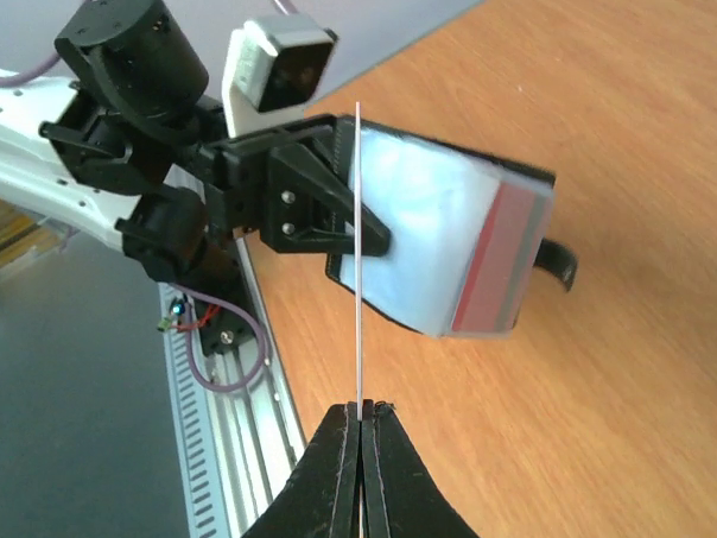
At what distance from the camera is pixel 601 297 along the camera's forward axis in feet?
1.32

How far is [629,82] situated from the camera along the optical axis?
510 millimetres

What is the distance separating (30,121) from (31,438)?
417 millimetres

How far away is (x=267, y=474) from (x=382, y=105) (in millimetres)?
484

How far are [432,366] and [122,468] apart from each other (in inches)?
13.60

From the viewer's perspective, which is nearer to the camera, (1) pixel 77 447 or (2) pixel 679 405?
(2) pixel 679 405

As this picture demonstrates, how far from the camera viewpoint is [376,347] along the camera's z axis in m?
0.46

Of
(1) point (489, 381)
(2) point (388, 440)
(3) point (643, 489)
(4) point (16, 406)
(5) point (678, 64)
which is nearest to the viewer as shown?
(2) point (388, 440)

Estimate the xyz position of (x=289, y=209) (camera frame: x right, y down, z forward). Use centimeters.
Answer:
(-4.0, -3.4, 26.7)

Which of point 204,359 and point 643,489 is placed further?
point 204,359

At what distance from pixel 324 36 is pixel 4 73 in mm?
286

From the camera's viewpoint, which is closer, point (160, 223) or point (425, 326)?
point (425, 326)

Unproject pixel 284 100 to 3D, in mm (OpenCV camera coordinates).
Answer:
(-40, -91, 251)

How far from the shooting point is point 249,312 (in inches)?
20.98

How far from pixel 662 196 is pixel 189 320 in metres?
0.52

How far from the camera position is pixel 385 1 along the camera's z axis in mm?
708

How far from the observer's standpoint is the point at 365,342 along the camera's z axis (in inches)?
18.37

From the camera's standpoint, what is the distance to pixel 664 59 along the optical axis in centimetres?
50.8

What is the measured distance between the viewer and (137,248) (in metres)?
0.45

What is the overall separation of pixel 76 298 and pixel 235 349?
0.31 m

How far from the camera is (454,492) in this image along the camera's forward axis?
0.37 m

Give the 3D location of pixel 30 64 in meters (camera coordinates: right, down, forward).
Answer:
(-0.430, -0.267, 0.600)

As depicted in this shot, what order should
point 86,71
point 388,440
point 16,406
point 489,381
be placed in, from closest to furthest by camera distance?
point 388,440
point 86,71
point 489,381
point 16,406
